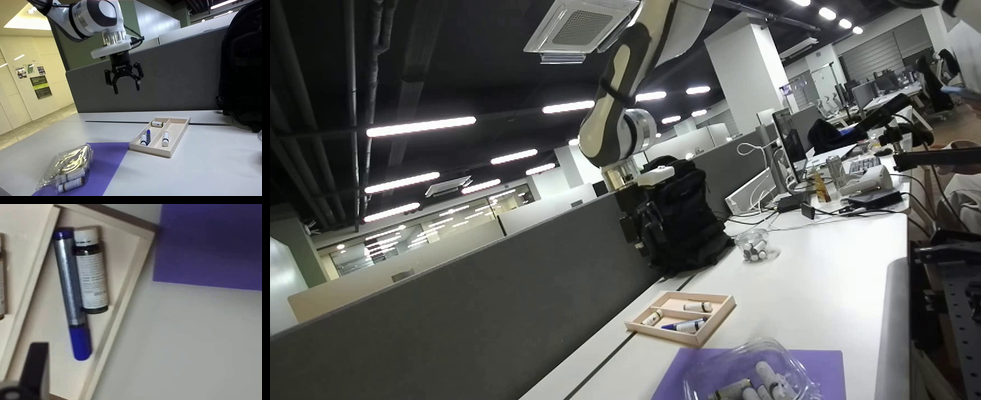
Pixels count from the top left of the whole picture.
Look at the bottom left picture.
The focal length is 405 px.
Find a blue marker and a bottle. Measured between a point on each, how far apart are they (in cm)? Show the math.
Blue marker: pixel (71, 284), depth ≈ 37.7 cm
Bottle: pixel (91, 272), depth ≈ 37.1 cm
Difference across the image ≈ 2.2 cm
Depth difference = 37.7 - 37.1 = 0.6 cm
Total distance = √(difference across the image² + depth difference²) = √(2.2² + 0.6²) = 2.3 cm
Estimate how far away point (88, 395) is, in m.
0.41
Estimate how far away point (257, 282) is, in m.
0.40
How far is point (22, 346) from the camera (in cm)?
41.2
